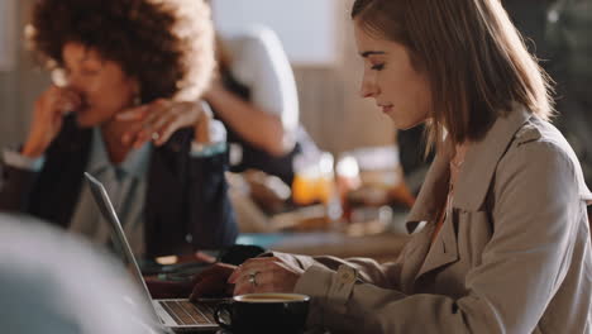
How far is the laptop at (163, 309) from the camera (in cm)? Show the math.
Endpoints: (84, 178), (218, 328)
Physical size ≈ 30.1 cm
Size in the image = sqrt((218 - 84)^2 + (328 - 178)^2) = 201 px
Focal length ≈ 1350 px
Depth = focal length * physical size / size in the image = 1350 * 30.1 / 201 = 202.2 cm
